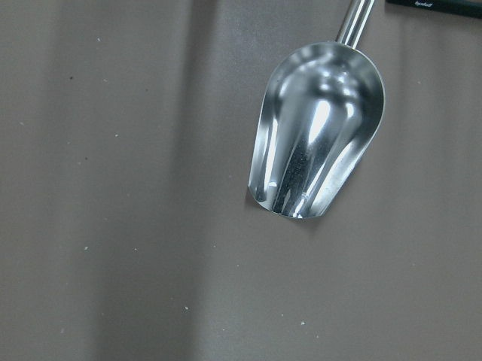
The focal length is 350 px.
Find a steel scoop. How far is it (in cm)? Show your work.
Location: (321, 109)
Endpoints: (266, 92), (379, 120)
Apparent size = sqrt((379 - 266)^2 + (120 - 92)^2) = 116 px
True size ≈ 9.5 cm
Distance from the camera = focal length * true size / apparent size = 350 * 9.5 / 116 = 28.7 cm
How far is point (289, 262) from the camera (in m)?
0.31
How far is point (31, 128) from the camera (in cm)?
31.3
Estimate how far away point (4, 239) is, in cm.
30.4
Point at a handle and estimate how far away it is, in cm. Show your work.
Location: (347, 34)
Endpoints: (345, 16), (364, 24)
Apparent size = sqrt((364 - 345)^2 + (24 - 16)^2) = 21 px
True size ≈ 1.6 cm
Distance from the camera = focal length * true size / apparent size = 350 * 1.6 / 21 = 26.7 cm
